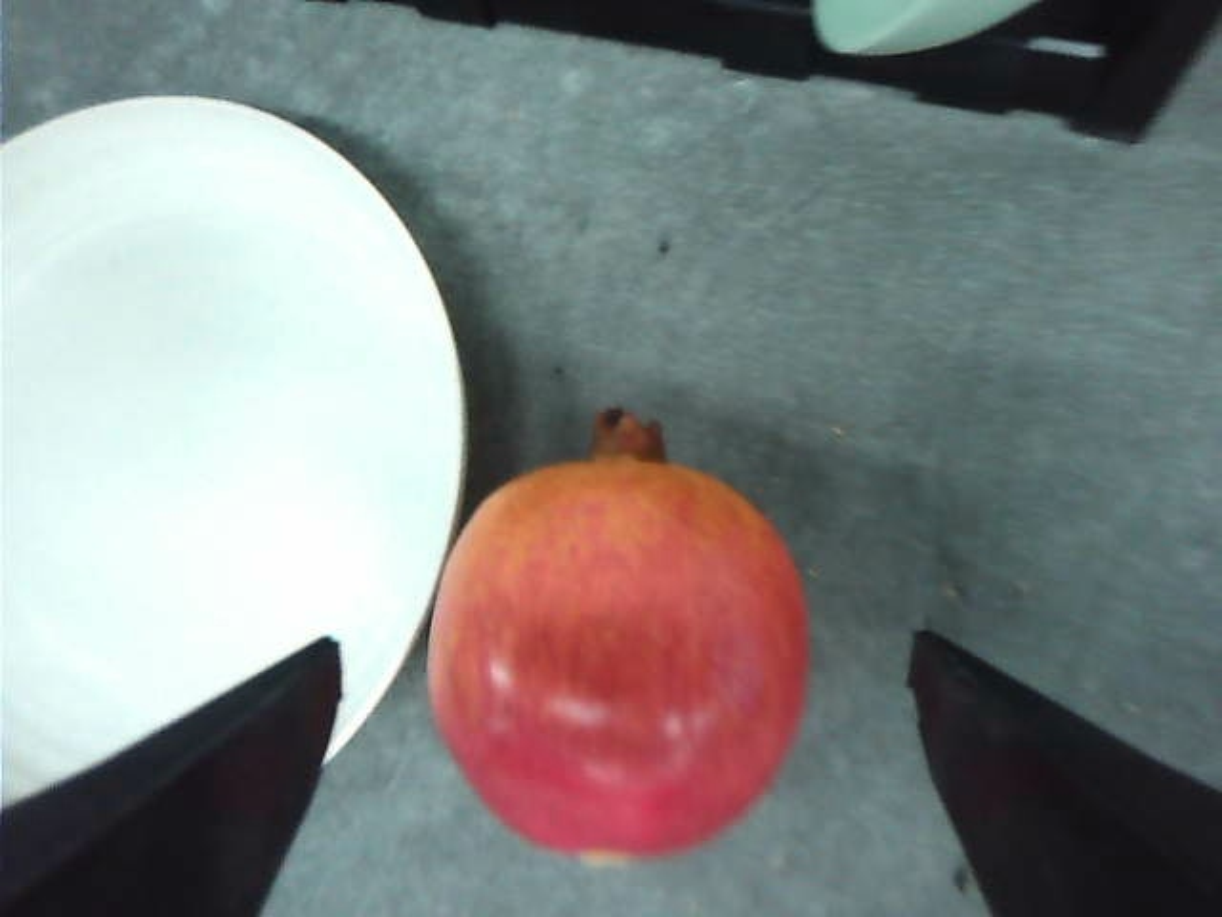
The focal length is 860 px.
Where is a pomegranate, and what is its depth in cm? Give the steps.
Pixel: (617, 660)
Opposite edges: (499, 491), (740, 814)
Size in pixels = sqrt((740 - 499)**2 + (814 - 491)**2) = 403 px
Actual size ~ 7.4 cm
Distance = focal length * actual size / size in pixels = 860 * 7.4 / 403 = 15.8 cm
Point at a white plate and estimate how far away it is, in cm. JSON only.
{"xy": [189, 421], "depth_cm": 24.8}
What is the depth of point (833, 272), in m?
0.22
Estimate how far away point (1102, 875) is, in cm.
8.3
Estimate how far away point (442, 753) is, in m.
0.22
